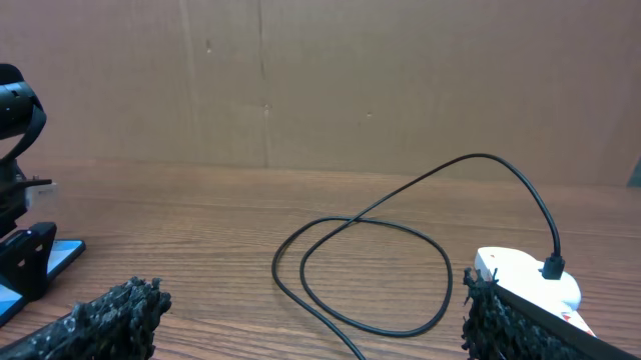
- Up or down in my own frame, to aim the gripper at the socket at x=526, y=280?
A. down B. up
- A.
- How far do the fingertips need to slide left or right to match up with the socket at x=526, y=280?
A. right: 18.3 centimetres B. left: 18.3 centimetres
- A.
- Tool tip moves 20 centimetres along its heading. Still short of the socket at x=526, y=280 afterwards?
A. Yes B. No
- B.
